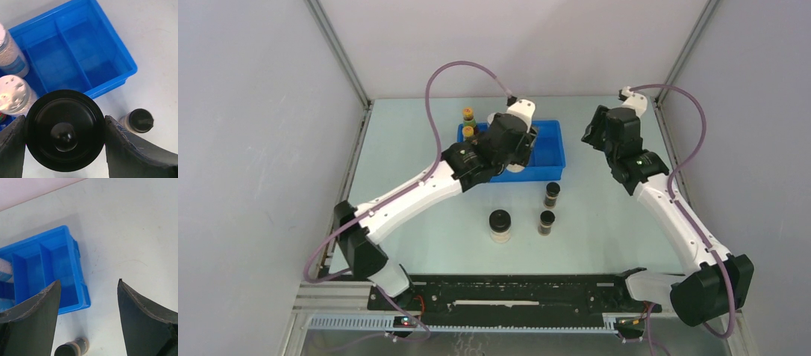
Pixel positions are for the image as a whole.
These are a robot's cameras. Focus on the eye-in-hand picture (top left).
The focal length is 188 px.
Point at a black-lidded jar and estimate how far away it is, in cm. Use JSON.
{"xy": [64, 131], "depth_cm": 12.6}
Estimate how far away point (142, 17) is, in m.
0.464
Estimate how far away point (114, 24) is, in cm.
46.4
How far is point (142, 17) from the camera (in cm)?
46.4
